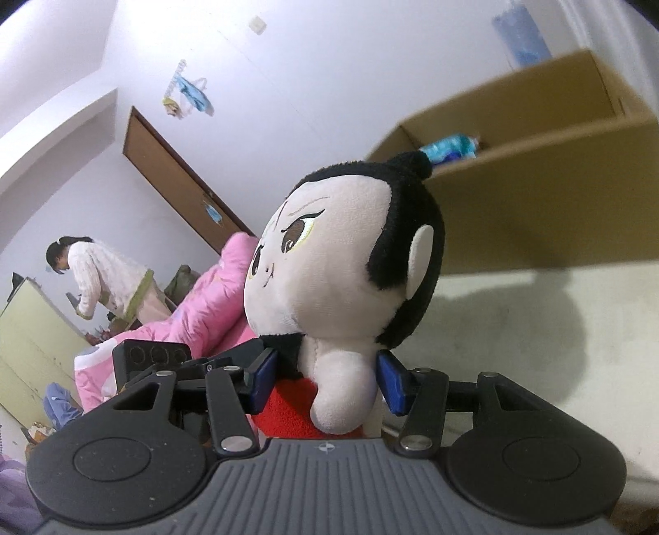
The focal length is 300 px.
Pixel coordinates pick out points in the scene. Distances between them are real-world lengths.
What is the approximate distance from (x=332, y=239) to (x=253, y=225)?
251.1cm

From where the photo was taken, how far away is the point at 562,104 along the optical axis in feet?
0.925

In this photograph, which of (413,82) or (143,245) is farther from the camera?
(143,245)

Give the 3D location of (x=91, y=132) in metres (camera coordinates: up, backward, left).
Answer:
(1.552, -2.197, 2.418)

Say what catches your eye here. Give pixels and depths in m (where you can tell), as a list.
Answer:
- blue packet [453, 148]: 0.410 m
- open cardboard box [536, 198]: 0.179 m
- person [103, 280]

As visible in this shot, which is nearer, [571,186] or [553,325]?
[571,186]

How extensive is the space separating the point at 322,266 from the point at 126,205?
3.257 metres

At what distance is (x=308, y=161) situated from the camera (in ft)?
5.727

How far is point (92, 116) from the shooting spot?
182.8 centimetres

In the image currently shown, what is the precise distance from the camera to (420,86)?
1134 mm

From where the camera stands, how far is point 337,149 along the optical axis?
62.80 inches

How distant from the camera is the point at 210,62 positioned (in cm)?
139.4

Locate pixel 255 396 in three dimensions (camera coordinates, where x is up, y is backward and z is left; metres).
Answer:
(-0.036, -0.093, 0.023)

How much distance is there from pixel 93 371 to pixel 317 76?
69.02 inches

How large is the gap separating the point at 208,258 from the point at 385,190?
3.231 metres

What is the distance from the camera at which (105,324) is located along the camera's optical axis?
2.300m

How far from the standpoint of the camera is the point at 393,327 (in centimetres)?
13.3

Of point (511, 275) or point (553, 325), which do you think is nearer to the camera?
point (553, 325)
